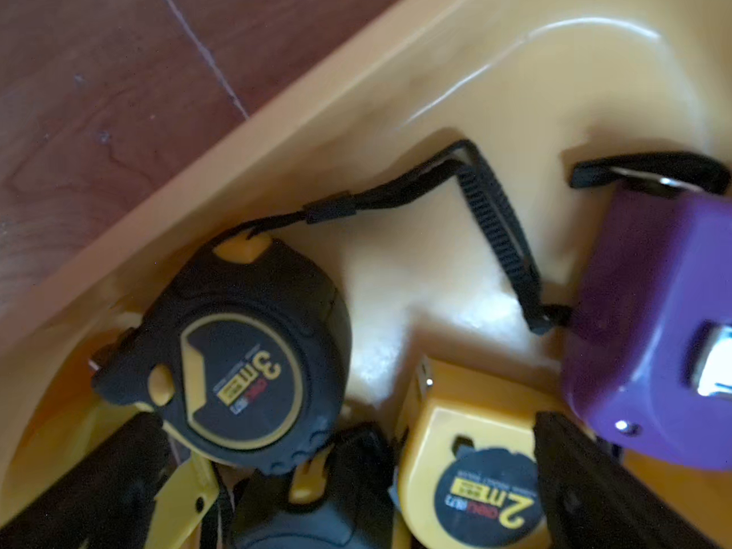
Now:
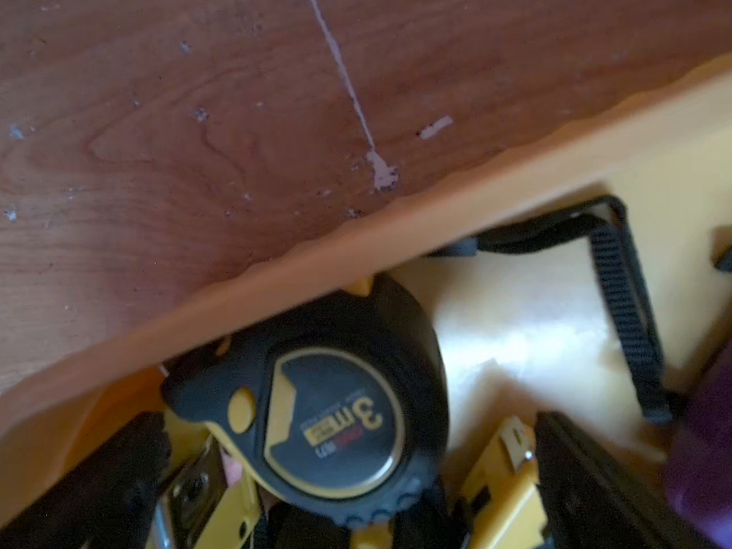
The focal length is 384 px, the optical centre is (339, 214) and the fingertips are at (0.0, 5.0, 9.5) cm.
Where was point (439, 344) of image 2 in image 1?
[348, 300]
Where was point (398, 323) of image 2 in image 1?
[277, 279]
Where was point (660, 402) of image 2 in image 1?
[538, 314]
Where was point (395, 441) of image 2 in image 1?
[295, 386]
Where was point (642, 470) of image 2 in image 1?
[551, 383]
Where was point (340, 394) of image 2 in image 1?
[240, 353]
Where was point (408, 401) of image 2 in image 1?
[297, 347]
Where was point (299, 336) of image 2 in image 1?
[196, 308]
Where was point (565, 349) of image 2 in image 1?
[461, 286]
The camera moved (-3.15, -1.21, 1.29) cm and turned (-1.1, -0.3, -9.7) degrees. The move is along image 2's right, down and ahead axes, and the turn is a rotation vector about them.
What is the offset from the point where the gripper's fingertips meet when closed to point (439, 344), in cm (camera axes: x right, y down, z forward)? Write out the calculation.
In image 1: (348, 300)
Lens distortion: small
Without the rotation = (348, 300) rotated by (1.1, 0.3, 9.7) degrees = (336, 293)
Parallax in x = 336 - 439 = -103 px
Pixels from centre = 336 - 339 = -3 px
Depth = (focal length * move right - pixels from centre * move ahead) / parallax = (384 * (-3.15) - (-3) * 1.29) / (-103) = (-1209.6 - (-3.87)) / (-103) = -1205.73 / (-103) = 11.7 cm
Right of the camera ~ 3.0 cm
Down from the camera ~ 3.7 cm
Offset = (right, down, depth) - fingertips = (3.0, 3.7, 11.7) - (0.0, 5.0, 9.5) = (3.0, -1.3, 2.2) cm
Is that point where the fingertips would close? no
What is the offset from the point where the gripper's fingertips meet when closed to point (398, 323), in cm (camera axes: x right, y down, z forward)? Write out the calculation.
In image 1: (277, 279)
Lens distortion: small
Without the rotation = (277, 279) rotated by (1.1, 0.3, 9.7) degrees = (270, 260)
Parallax in x = 270 - 398 = -128 px
Pixels from centre = 270 - 339 = -69 px
Depth = (focal length * move right - pixels from centre * move ahead) / parallax = (384 * (-3.15) - (-69) * 1.29) / (-128) = (-1209.6 - (-89.01)) / (-128) = -1120.59 / (-128) = 8.8 cm
Right of the camera ~ 1.3 cm
Down from the camera ~ 2.3 cm
Offset = (right, down, depth) - fingertips = (1.3, 2.3, 8.8) - (0.0, 5.0, 9.5) = (1.3, -2.7, -0.7) cm
Is that point where the fingertips would close? no
